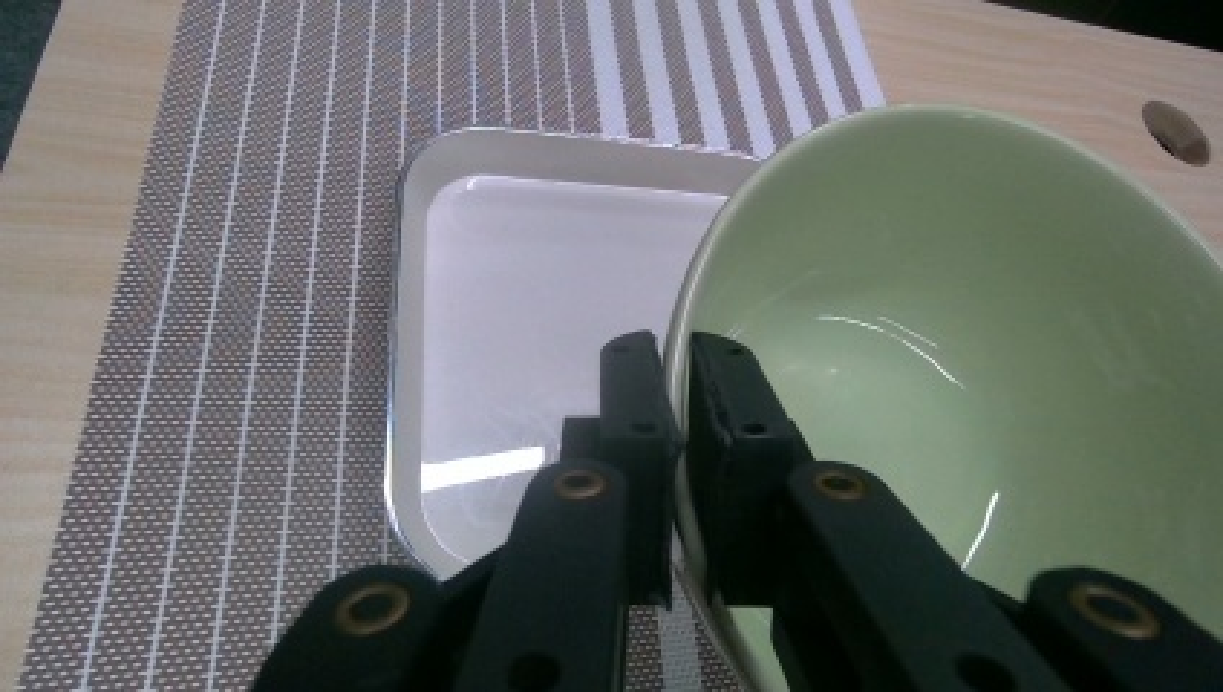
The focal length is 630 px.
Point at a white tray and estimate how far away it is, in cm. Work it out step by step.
Position in the image: (555, 223)
Edge pixels: (392, 518), (597, 140)
Apparent size = √((597 − 392)² + (518 − 140)²) = 430 px
True size ≈ 14.4 cm
Distance = focal length × true size / apparent size = 630 × 14.4 / 430 = 21.1 cm
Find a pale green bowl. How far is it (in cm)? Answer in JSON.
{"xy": [964, 292], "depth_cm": 17.2}
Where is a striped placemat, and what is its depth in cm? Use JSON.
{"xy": [223, 508], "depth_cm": 16.4}
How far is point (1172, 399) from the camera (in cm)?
13.9
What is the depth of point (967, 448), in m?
0.175
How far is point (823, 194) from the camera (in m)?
0.147
